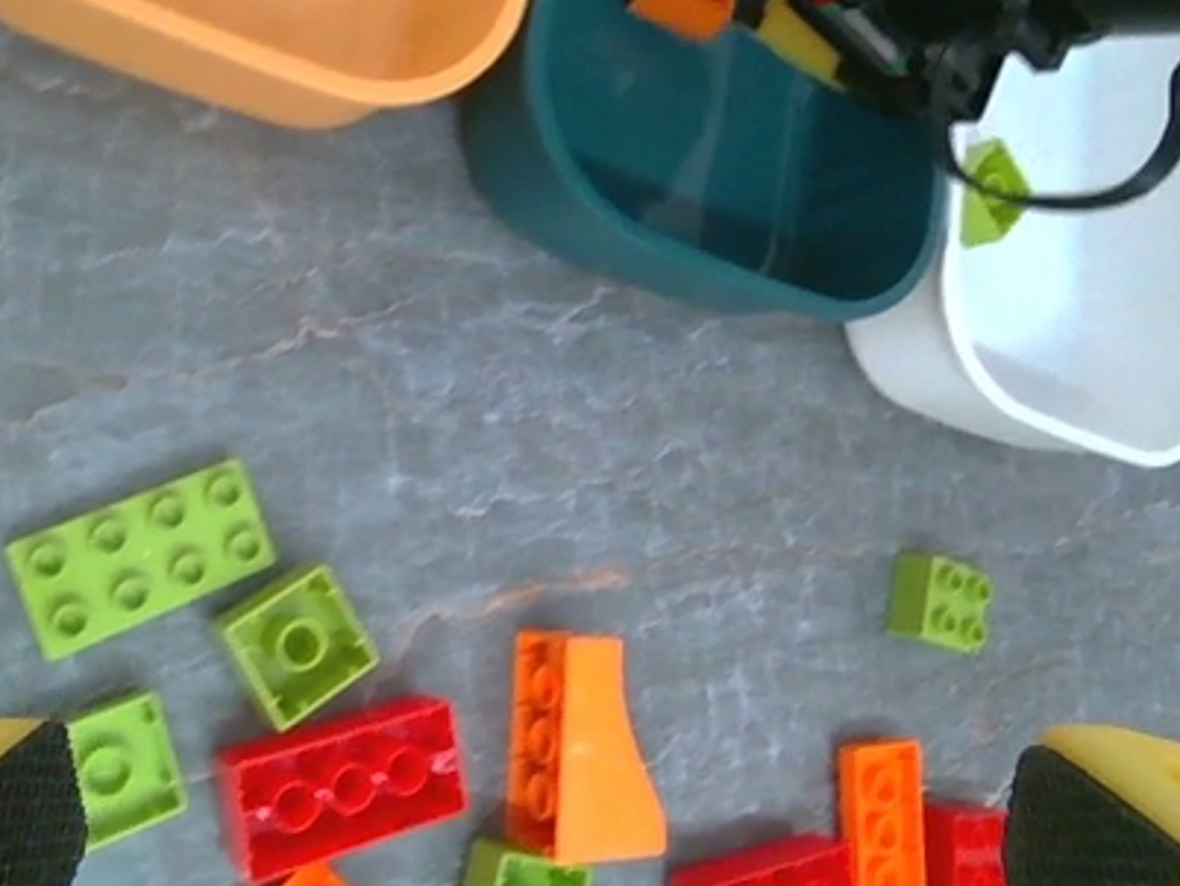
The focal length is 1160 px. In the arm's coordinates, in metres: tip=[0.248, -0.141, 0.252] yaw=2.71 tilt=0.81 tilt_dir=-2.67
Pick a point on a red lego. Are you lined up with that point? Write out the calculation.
Red lego: at (339, 787)
Going straight down, the gripper lands at: (55, 619)
Offset right in the picture ≈ 0.074 m
Offset up in the picture ≈ -0.048 m
Picture right, in the arm's axes = (cos(yaw), sin(yaw)) = (cos(2.71), sin(2.71)) = (-0.908, 0.418)
Picture up, in the arm's axes = (-sin(yaw), cos(yaw)) = (-0.418, -0.908)
Move = offset right × picture right + offset up × picture up = 0.074 × (-0.908, 0.418) + (-0.048) × (-0.418, -0.908) = (-0.047, 0.075) m
New position = tip + move = (0.248, -0.141) + (-0.047, 0.075) = (0.201, -0.066) m
Distance to move = √((-0.047)² + 0.075²) = 0.089 m
Lined up (within 0.02 m)? 0.089 ≥ 0.02, so no
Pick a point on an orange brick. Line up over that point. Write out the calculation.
Orange brick: at (879, 773)
Going straight down, the gripper lands at: (55, 619)
Offset right in the picture ≈ 0.281 m
Offset up in the picture ≈ -0.068 m
Picture right, in the arm's axes = (cos(yaw), sin(yaw)) = (cos(2.71), sin(2.71)) = (-0.908, 0.418)
Picture up, in the arm's axes = (-sin(yaw), cos(yaw)) = (-0.418, -0.908)
Move = offset right × picture right + offset up × picture up = 0.281 × (-0.908, 0.418) + (-0.068) × (-0.418, -0.908) = (-0.227, 0.179) m
New position = tip + move = (0.248, -0.141) + (-0.227, 0.179) = (0.021, 0.038) m
Distance to move = √((-0.227)² + 0.179²) = 0.289 m
Lined up to begin with (within 0.02 m)? 0.289 ≥ 0.02, so no
